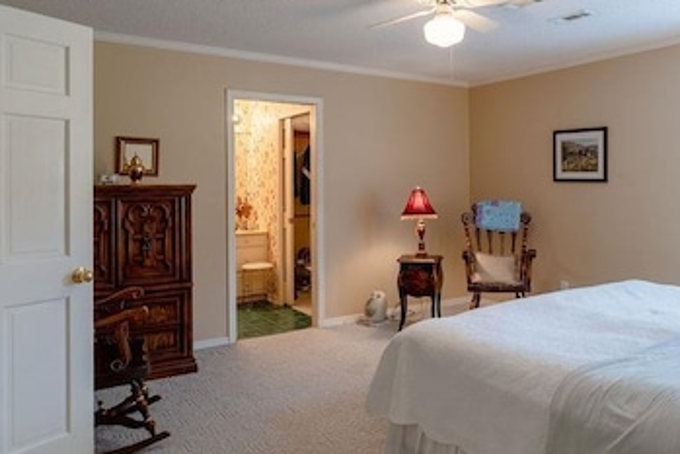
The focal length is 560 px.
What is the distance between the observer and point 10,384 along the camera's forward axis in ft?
8.52

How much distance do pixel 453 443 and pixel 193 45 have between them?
12.4ft

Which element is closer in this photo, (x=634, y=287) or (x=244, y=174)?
(x=634, y=287)

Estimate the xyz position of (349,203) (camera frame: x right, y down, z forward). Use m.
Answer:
(0.13, -0.24, 5.48)

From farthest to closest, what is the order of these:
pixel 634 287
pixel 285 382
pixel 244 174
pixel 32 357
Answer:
1. pixel 244 174
2. pixel 285 382
3. pixel 634 287
4. pixel 32 357

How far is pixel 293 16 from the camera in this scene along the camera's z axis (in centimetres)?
378

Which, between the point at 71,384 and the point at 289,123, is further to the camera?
the point at 289,123

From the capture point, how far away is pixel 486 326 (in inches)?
98.0

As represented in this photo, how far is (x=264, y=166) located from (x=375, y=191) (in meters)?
1.94

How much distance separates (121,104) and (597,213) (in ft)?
13.3

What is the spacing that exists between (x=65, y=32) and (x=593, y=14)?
309 cm

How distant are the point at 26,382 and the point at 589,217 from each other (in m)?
4.25

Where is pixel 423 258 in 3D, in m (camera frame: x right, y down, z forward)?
(0.79, 0.27, 5.07)

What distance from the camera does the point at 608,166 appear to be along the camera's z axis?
4601 mm

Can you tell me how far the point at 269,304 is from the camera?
6706 mm

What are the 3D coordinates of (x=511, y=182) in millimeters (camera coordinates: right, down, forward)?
(1812, -473, 5640)

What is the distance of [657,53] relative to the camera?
414cm

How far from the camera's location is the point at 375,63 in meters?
5.20

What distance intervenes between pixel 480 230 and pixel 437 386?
3.68 meters

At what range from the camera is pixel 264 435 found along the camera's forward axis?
319 centimetres

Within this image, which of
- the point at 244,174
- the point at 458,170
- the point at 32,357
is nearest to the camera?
the point at 32,357

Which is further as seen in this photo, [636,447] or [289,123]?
[289,123]

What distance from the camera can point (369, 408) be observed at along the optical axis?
2.68m
